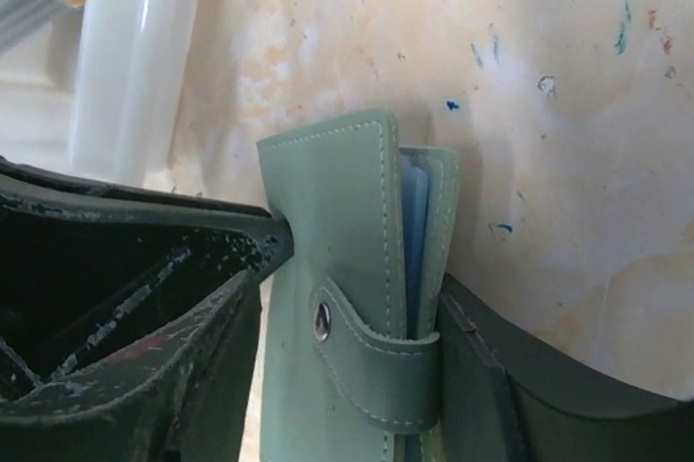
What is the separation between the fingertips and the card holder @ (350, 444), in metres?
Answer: 0.041 metres in a straight line.
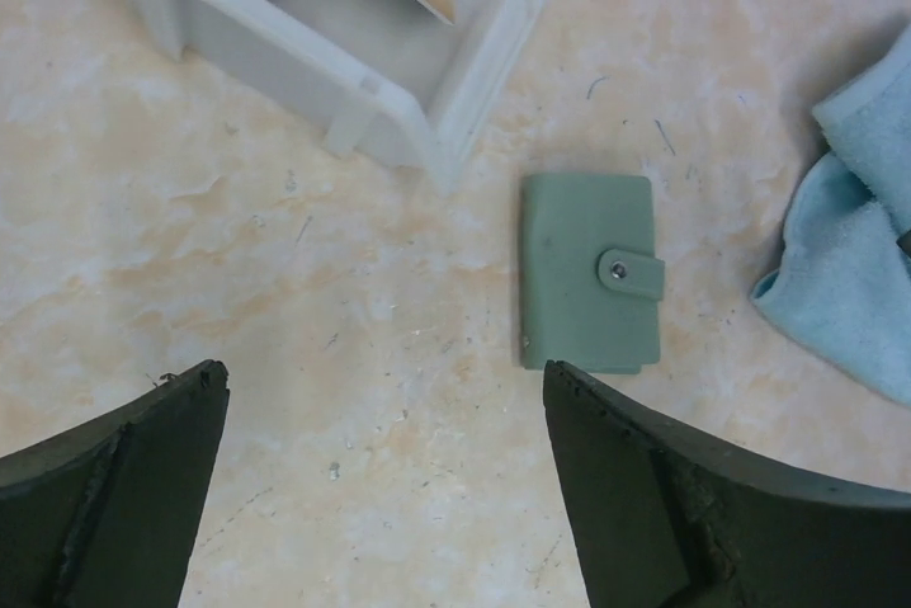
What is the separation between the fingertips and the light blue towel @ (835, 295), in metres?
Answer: 0.335 metres in a straight line.
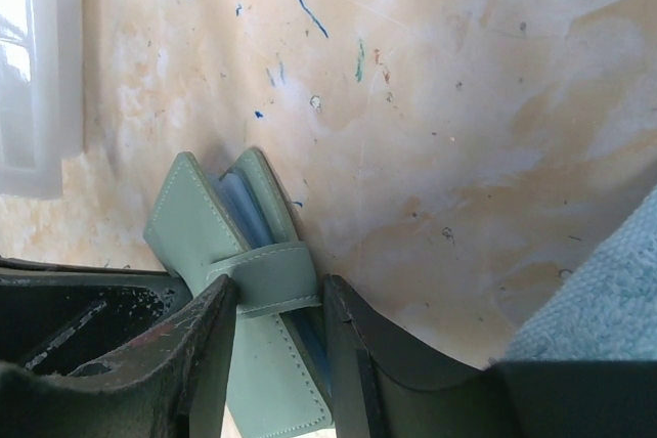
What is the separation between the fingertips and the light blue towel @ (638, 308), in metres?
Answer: 0.097 metres in a straight line.
